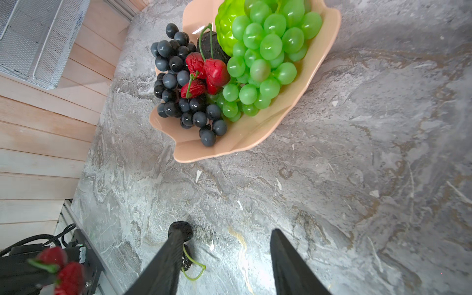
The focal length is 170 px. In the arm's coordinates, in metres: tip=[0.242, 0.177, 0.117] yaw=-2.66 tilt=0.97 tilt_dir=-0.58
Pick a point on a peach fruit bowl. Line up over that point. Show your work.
Peach fruit bowl: at (187, 139)
Where the gripper would land: (280, 223)
Error right in the picture ≈ -0.099 m
Error up in the picture ≈ 0.097 m
Picture right, in the arm's axes = (cos(yaw), sin(yaw)) = (cos(-2.66), sin(-2.66)) = (-0.886, -0.463)
Picture up, in the arm's axes = (-sin(yaw), cos(yaw)) = (0.463, -0.886)
Move = error right × picture right + error up × picture up = -0.099 × (-0.886, -0.463) + 0.097 × (0.463, -0.886) = (0.133, -0.040) m
New position = tip + move = (0.242, 0.177) + (0.133, -0.040) = (0.375, 0.137) m
Length of the move = √(0.133² + (-0.040)²) = 0.139 m
Lined up already (within 0.02 m)? 0.139 ≥ 0.02, so no
